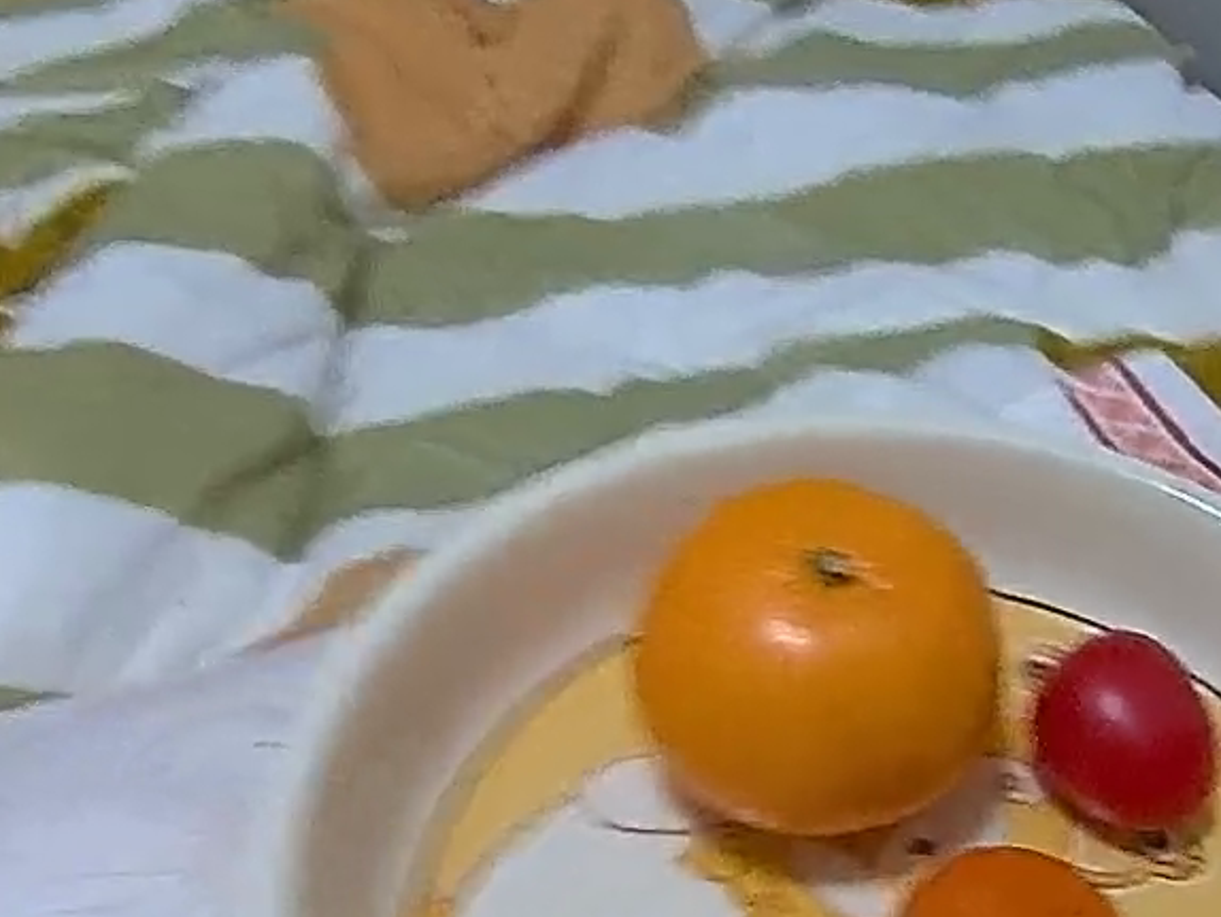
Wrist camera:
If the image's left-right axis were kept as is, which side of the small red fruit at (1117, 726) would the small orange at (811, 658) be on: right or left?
Left

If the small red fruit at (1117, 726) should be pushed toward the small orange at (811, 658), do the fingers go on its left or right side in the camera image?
Right

